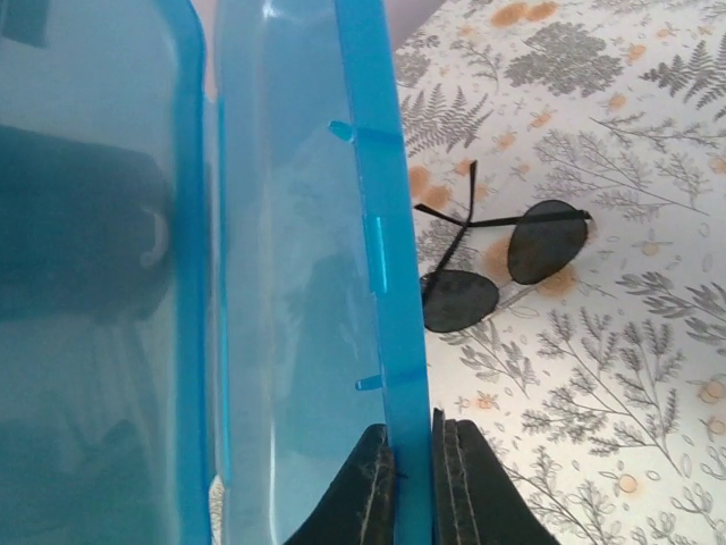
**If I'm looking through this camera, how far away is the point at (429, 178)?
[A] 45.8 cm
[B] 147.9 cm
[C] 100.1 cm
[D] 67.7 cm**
A

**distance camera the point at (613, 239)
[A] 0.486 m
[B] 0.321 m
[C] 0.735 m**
B

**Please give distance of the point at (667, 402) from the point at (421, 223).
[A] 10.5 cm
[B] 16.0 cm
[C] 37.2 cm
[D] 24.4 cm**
D

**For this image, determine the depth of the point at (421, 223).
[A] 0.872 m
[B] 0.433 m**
B

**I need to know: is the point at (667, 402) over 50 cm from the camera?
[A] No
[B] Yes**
A

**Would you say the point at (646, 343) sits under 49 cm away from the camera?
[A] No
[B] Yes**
B

